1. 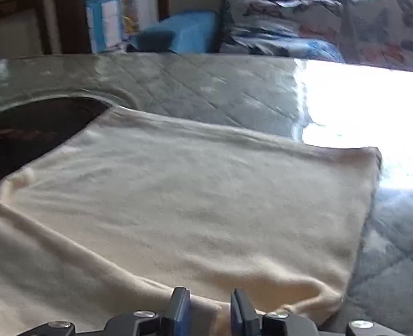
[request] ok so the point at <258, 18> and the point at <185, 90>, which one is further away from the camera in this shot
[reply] point at <258, 18>
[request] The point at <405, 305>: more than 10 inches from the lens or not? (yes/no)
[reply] No.
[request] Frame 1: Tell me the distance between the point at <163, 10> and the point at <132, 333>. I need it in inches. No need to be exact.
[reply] 94
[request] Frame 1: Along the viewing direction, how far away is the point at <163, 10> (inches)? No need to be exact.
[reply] 88
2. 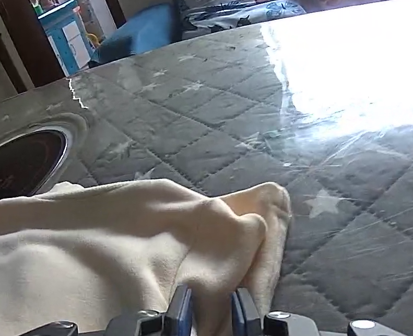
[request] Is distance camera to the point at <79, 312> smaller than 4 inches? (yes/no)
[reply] No.
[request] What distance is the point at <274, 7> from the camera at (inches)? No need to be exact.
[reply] 65
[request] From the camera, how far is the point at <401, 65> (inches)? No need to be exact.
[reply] 13
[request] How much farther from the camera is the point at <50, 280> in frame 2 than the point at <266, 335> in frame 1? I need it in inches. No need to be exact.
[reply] 3
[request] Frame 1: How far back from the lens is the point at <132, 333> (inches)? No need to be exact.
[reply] 3
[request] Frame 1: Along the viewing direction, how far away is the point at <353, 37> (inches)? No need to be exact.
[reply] 70
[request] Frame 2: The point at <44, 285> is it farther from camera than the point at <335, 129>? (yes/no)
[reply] No.
